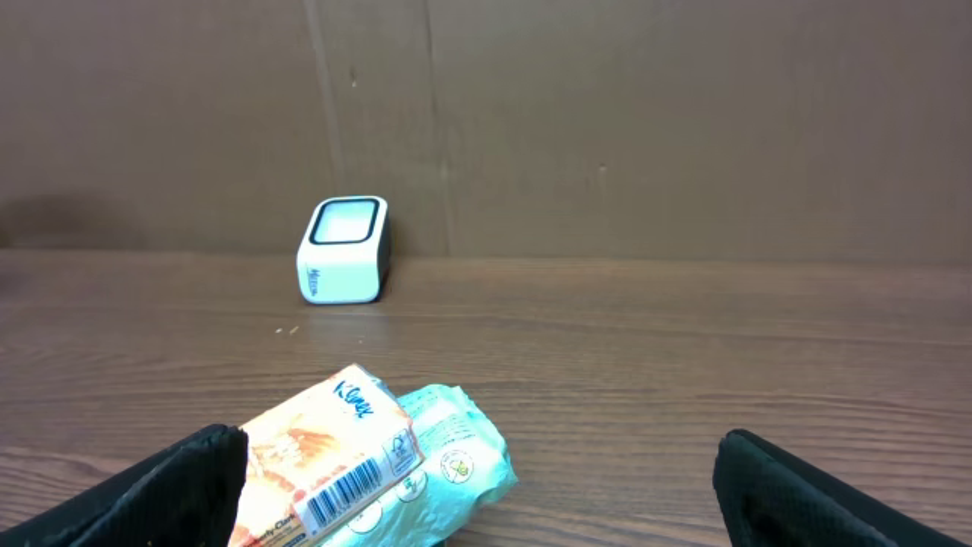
Would the gripper's fingertips be short of the teal pack at (463, 477) after a 3 cm push forward?
[A] Yes
[B] No
Answer: [A] Yes
Pick right or left: which side of the gripper is the orange Kleenex tissue pack at (336, 450) on in the image?
[A] right
[B] left
Answer: [B] left
Using the wrist camera's axes, express the position of the orange Kleenex tissue pack at (336, 450) relative to the teal pack at (463, 477) as left/right, up/down and forward/back distances.
[A] right by 5 cm, up by 1 cm and back by 1 cm
[B] left by 5 cm, up by 1 cm and back by 1 cm
Answer: [B] left by 5 cm, up by 1 cm and back by 1 cm
